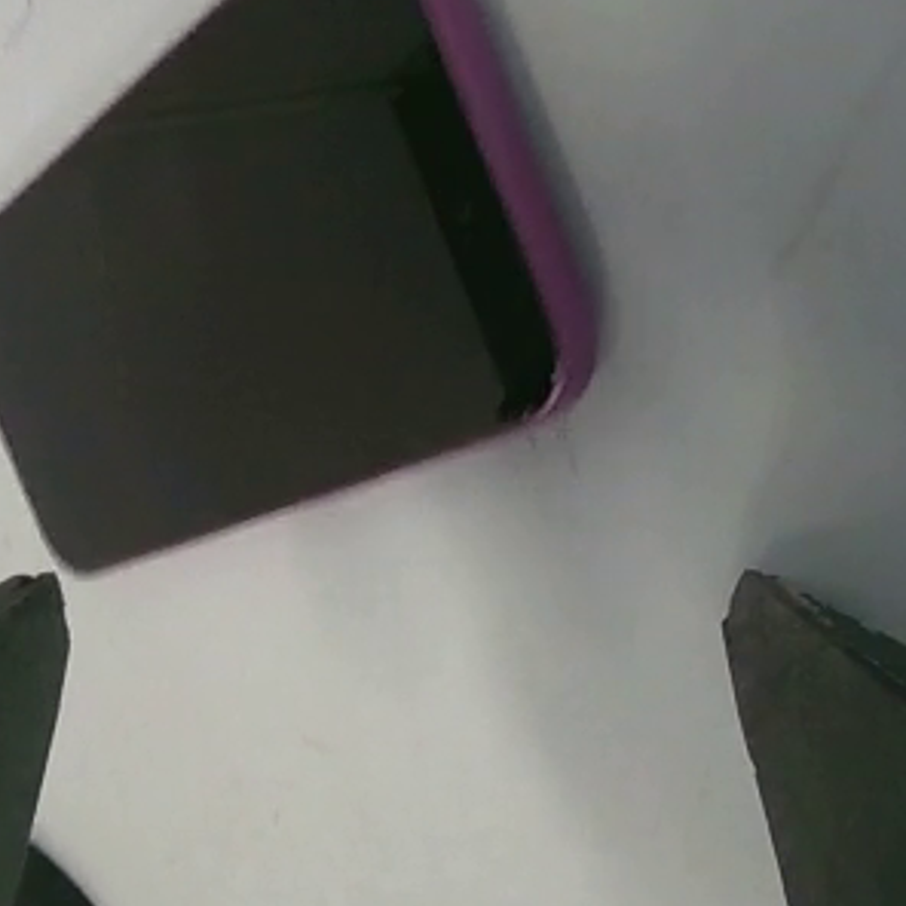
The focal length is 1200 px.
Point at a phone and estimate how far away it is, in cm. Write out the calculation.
Pixel: (292, 283)
Edges: (173, 50), (341, 488)
Span in the image = √((341 − 173)² + (488 − 50)²) = 469 px
True span ≈ 6.9 cm
Distance from the camera = focal length × true span ÷ span in the image = 1200 × 6.9 ÷ 469 = 17.7 cm
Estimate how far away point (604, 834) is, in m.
0.178
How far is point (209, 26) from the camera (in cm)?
16.9
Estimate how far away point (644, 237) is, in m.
0.142
